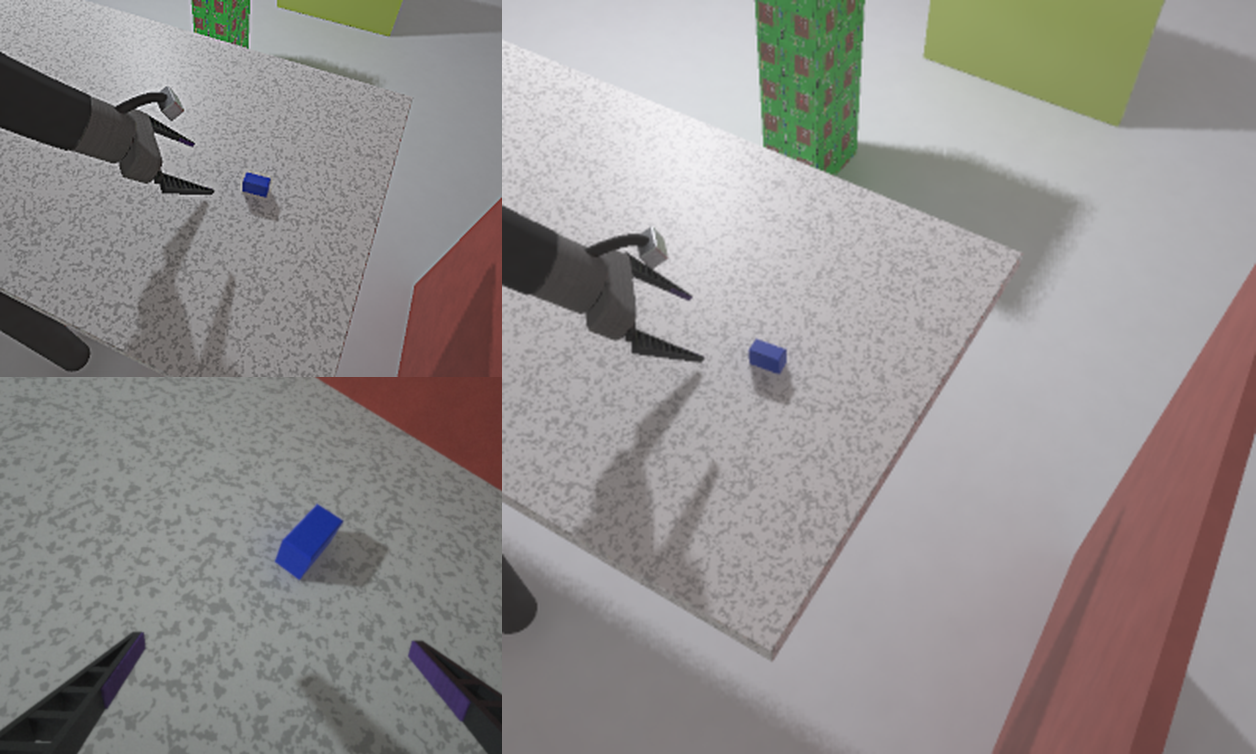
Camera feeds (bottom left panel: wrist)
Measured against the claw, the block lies right.
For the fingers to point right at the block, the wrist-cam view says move up.
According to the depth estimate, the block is 17 centimetres from the camera.
